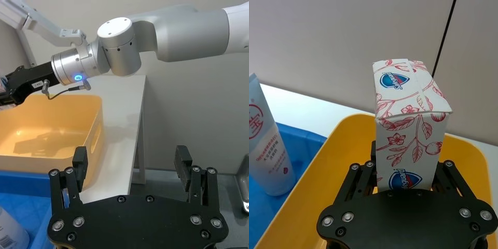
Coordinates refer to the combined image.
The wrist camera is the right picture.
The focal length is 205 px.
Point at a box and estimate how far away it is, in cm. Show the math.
Location: (406, 125)
Endpoints: (377, 125), (446, 122)
Size in pixels = √((446 - 377)² + (125 - 122)²) = 69 px
True size ≈ 3.3 cm
Depth = focal length × true size / size in pixels = 205 × 3.3 / 69 = 9.8 cm
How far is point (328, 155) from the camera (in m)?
0.244
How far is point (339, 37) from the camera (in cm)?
33.1
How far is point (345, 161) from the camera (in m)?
0.293
